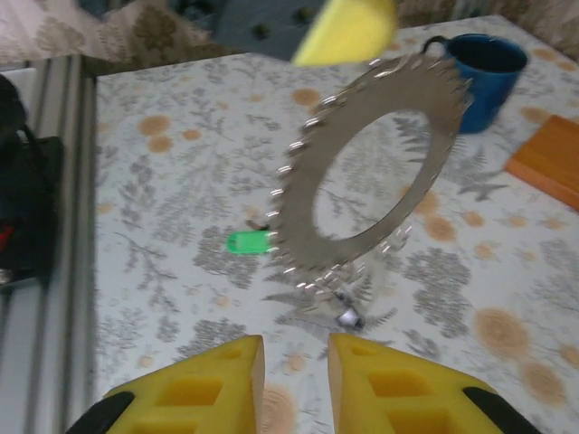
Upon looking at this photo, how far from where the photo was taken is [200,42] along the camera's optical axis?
1.972ft

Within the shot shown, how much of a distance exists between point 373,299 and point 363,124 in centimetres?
18.5

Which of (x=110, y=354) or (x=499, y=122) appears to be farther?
(x=499, y=122)

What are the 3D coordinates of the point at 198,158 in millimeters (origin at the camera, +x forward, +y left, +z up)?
(407, 108, 67)

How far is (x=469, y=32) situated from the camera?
0.608m

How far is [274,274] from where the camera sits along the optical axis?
1.033 ft

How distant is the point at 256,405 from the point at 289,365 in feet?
0.660

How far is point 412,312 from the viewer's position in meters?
0.293

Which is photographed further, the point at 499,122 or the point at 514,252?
the point at 499,122

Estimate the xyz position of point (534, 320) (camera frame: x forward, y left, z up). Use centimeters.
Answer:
(28.9, -20.0, -8.6)

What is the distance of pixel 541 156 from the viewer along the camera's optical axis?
385mm

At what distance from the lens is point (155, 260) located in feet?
1.059

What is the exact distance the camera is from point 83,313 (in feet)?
0.967

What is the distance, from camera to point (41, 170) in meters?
0.373

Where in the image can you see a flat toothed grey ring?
(371, 172)

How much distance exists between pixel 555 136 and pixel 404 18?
42.2 cm

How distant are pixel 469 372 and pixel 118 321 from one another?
27.8 cm

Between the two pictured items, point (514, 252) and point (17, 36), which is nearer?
point (514, 252)

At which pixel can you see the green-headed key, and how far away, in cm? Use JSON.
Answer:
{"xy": [246, 242], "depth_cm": 32.9}
